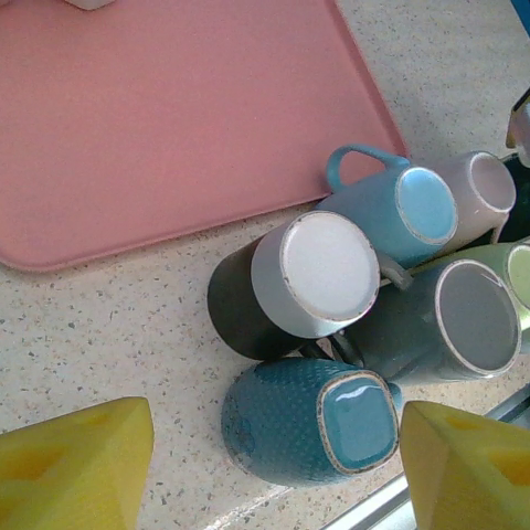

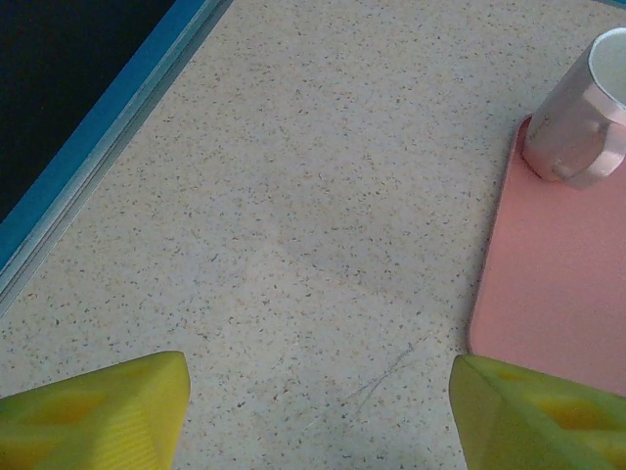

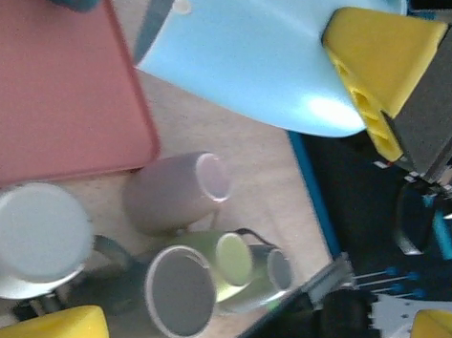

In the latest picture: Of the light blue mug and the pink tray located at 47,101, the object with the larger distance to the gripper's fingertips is the pink tray.
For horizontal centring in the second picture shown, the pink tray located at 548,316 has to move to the left.
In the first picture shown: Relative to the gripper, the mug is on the right.
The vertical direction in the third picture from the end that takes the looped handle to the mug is down.
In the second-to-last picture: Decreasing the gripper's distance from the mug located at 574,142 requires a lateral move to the right.
